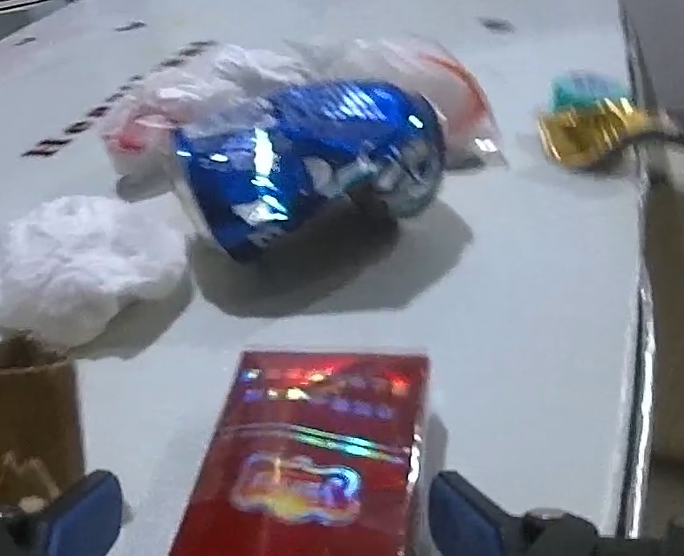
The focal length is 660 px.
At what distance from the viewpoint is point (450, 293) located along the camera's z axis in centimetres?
24.3

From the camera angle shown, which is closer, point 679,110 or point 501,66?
point 501,66

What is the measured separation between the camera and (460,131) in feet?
1.065

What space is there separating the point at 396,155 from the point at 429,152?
1.6 cm

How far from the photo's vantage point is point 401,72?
310 mm

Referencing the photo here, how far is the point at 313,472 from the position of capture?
133 millimetres

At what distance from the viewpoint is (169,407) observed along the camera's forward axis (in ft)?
0.678

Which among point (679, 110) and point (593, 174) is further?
point (679, 110)

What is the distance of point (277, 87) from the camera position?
33.8 centimetres

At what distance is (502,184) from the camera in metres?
0.303

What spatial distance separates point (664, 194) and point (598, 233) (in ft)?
1.824

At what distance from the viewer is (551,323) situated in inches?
8.86

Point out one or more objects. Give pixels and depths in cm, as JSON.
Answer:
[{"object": "red box", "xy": [297, 492], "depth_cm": 12.9}]

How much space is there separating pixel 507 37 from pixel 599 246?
0.294 metres

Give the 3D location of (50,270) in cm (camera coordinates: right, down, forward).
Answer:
(-10.8, -0.4, 22.9)

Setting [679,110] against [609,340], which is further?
[679,110]

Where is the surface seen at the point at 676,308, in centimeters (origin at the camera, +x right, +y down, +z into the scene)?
(45.5, 3.4, 81.4)

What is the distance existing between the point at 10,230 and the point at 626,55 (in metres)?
0.438
